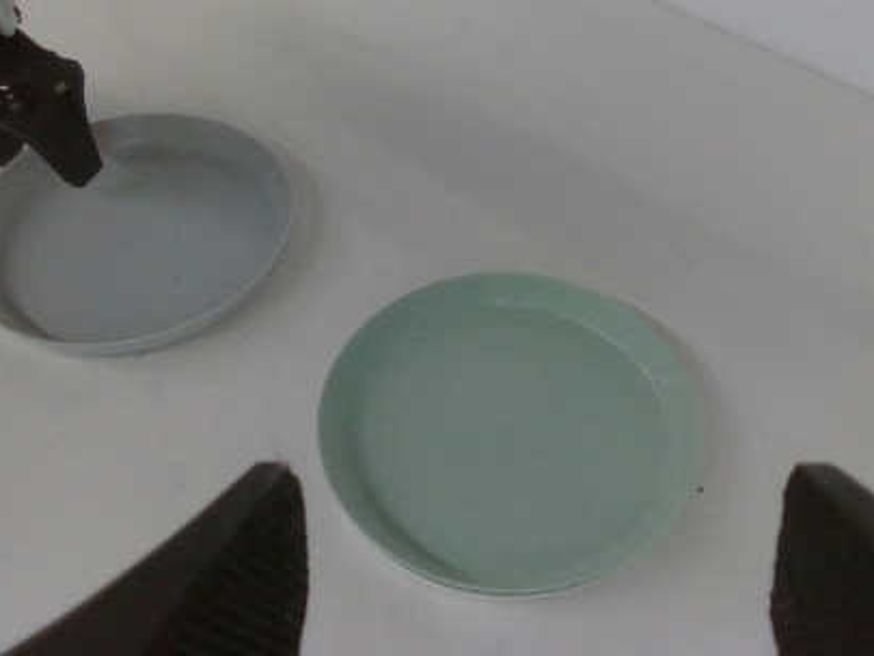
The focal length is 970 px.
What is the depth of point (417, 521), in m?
0.46
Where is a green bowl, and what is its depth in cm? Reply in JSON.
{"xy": [508, 428], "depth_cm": 48.8}
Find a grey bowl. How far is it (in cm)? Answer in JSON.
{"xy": [141, 234], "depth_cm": 57.6}
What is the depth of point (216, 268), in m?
0.56
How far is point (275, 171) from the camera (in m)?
0.59
